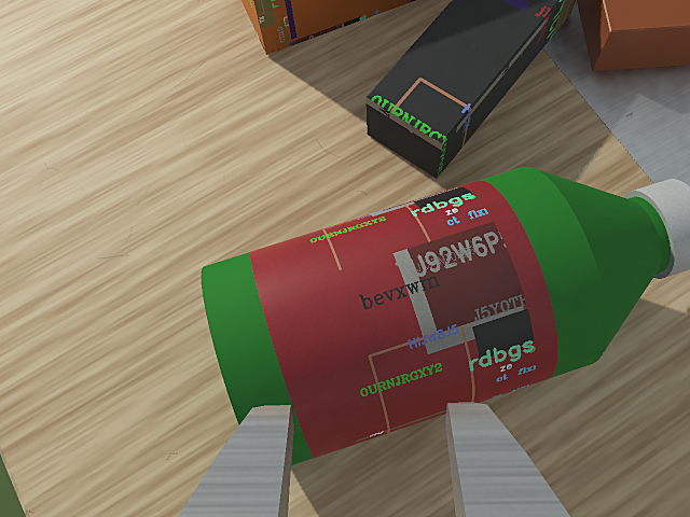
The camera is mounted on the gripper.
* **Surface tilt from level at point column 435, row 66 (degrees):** 0°
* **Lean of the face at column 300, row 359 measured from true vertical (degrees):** 70°
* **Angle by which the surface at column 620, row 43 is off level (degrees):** 90°
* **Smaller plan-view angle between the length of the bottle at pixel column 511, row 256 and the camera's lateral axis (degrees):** 18°
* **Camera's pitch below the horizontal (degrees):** 68°
